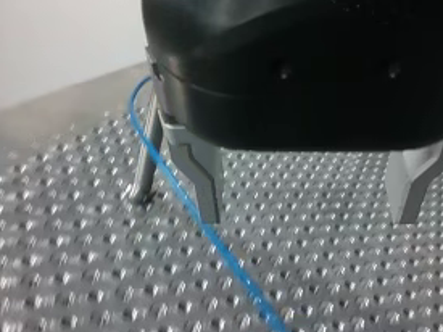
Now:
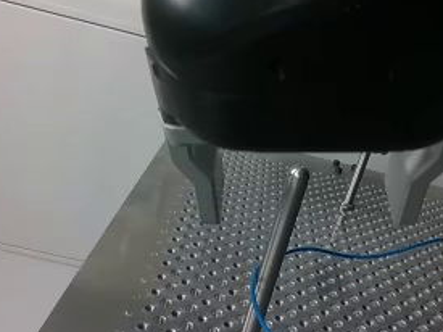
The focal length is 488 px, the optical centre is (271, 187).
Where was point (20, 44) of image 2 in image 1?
out of view
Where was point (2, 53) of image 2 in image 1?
out of view
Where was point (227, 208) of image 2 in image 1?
hidden
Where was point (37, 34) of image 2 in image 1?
out of view
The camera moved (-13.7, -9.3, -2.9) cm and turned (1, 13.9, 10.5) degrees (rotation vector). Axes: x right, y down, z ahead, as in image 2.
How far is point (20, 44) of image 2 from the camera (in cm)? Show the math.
Match in image 1: out of view, so can't triangulate
Depth ≈ 114.4 cm
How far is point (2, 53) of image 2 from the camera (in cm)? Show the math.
Match in image 1: out of view, so can't triangulate
Depth ≈ 115.5 cm
